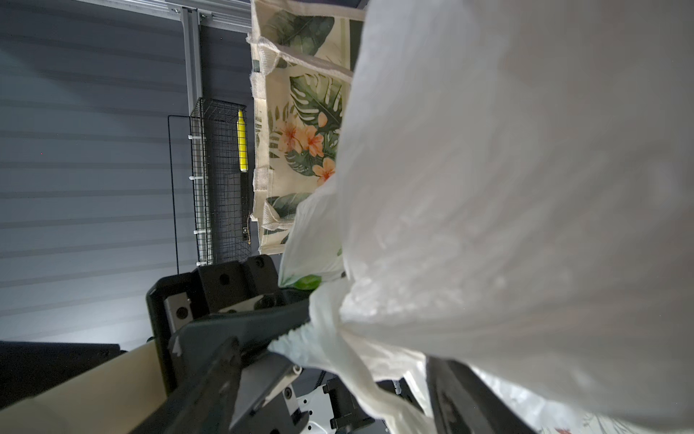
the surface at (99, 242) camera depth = 546 millimeters
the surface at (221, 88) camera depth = 611 millimeters
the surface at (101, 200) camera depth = 540 millimeters
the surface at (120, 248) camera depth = 561 millimeters
